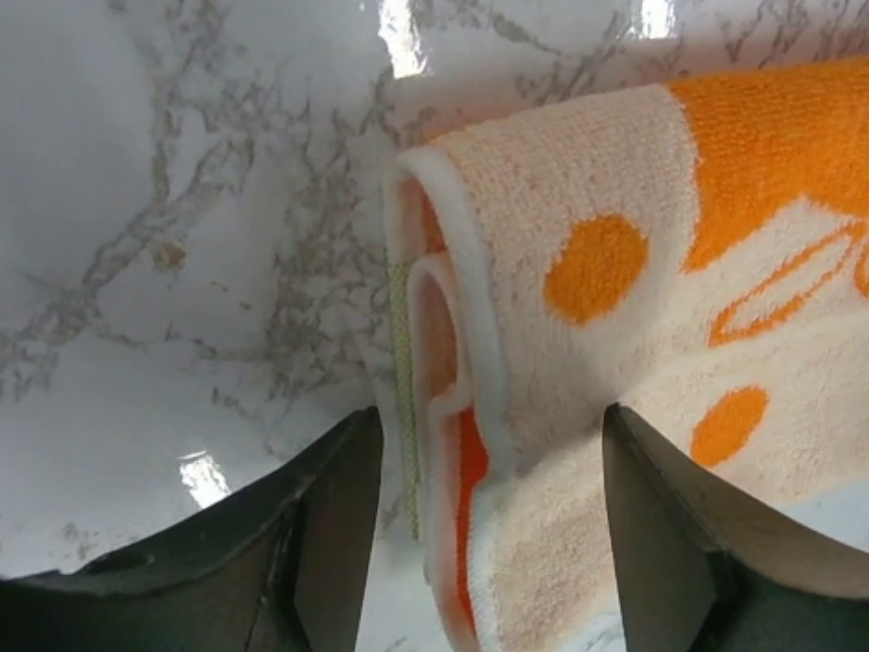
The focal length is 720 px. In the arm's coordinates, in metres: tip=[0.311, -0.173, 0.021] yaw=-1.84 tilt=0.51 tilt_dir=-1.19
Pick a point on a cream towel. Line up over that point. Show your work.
Cream towel: pixel (807, 262)
Where the gripper would land: (488, 424)
Offset right in the image ≈ 0.068 m
Offset up in the image ≈ 0.028 m
Image right, in the arm's axes = (cos(yaw), sin(yaw)) = (cos(-1.84), sin(-1.84)) = (-0.266, -0.964)
Image up, in the arm's axes = (-sin(yaw), cos(yaw)) = (0.964, -0.266)
Move = offset right × image right + offset up × image up = 0.068 × (-0.266, -0.964) + 0.028 × (0.964, -0.266) = (0.009, -0.073) m
Target = tip + move = (0.311, -0.173) + (0.009, -0.073) = (0.320, -0.246) m
Length of the move = √(0.009² + (-0.073)²) = 0.074 m
Lined up already (within 0.02 m)? 0.074 ≥ 0.02, so no
